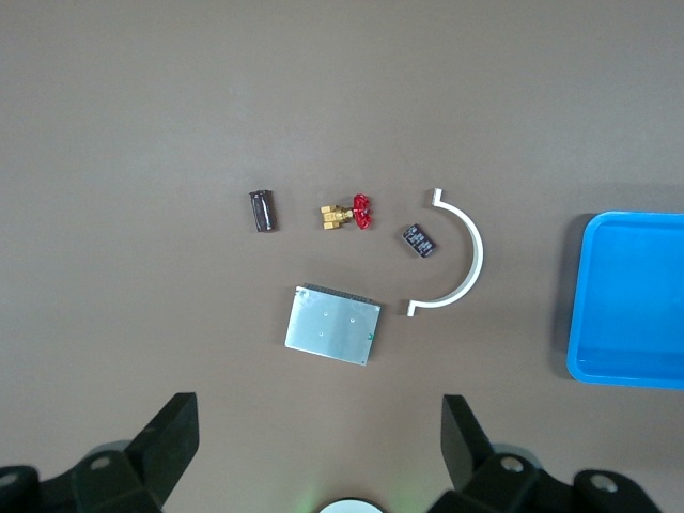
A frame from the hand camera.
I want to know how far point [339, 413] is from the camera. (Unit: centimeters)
Somewhere near 69.4 cm.
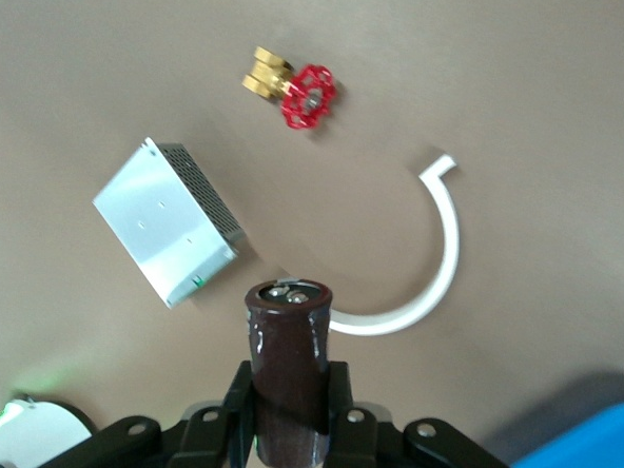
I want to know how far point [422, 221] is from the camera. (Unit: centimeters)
Somewhere near 33.8 cm.
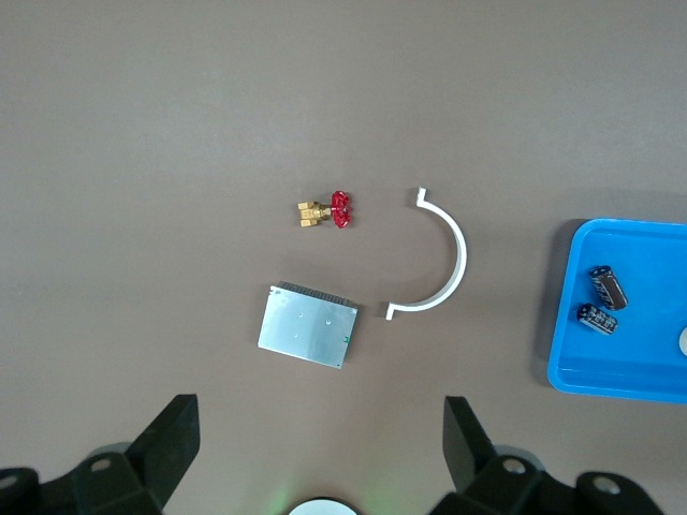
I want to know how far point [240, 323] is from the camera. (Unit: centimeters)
Somewhere near 65.7 cm.
